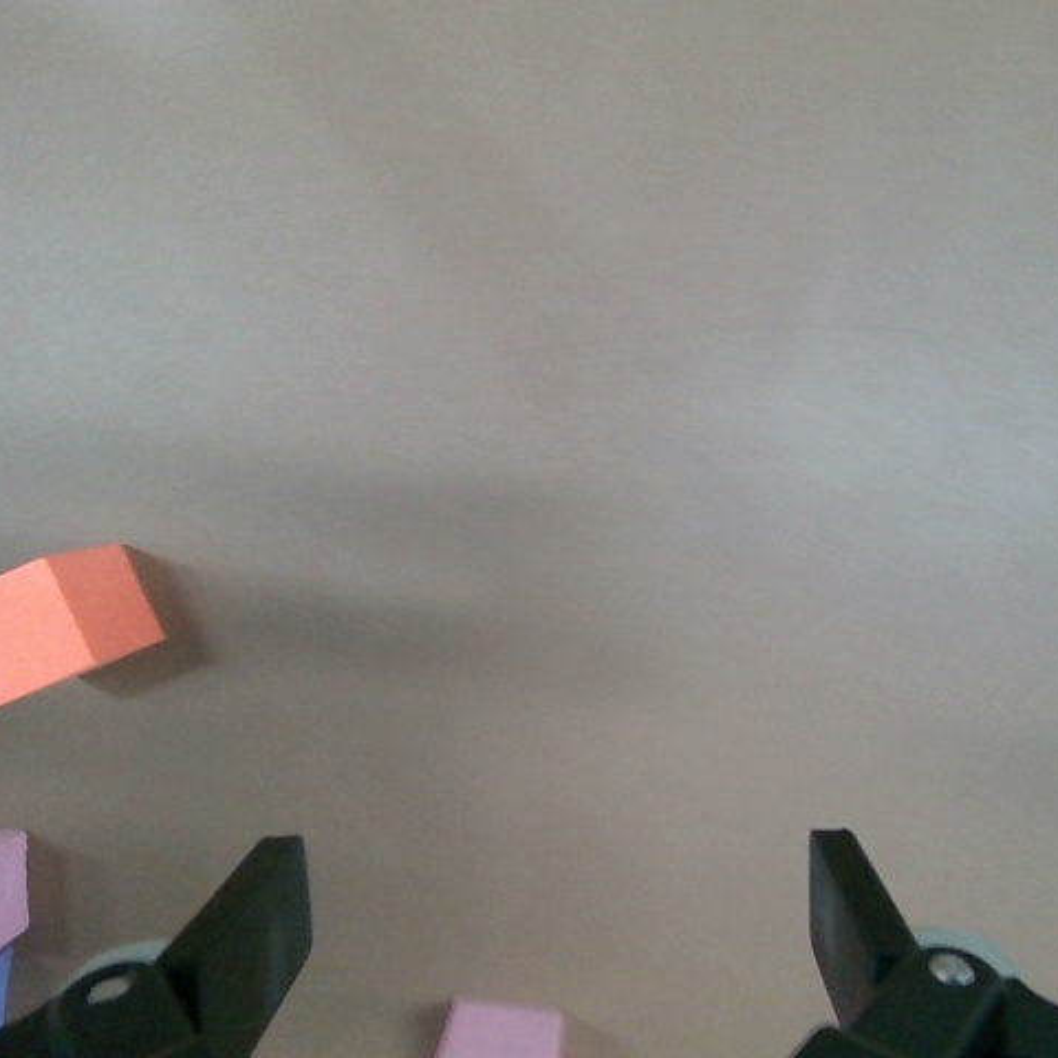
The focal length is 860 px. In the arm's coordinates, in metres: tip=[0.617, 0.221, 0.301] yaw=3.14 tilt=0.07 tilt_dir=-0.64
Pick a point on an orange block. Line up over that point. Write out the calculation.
Orange block: pixel (54, 622)
Going straight down, the gripper lands at: (626, 600)
Error right in the picture ≈ -0.278 m
Error up in the picture ≈ 0.002 m
Picture right, in the arm's axes = (cos(yaw), sin(yaw)) = (cos(3.14), sin(3.14)) = (-1.000, 0.002)
Picture up, in the arm's axes = (-sin(yaw), cos(yaw)) = (-0.002, -1.000)
Move = error right × picture right + error up × picture up = -0.278 × (-1.000, 0.002) + 0.002 × (-0.002, -1.000) = (0.278, -0.003) m
New position = tip + move = (0.617, 0.221) + (0.278, -0.003) = (0.895, 0.218) m
Distance to move = √(0.278² + (-0.003)²) = 0.278 m
Lined up before the move (within 0.02 m)? 0.278 ≥ 0.02, so no
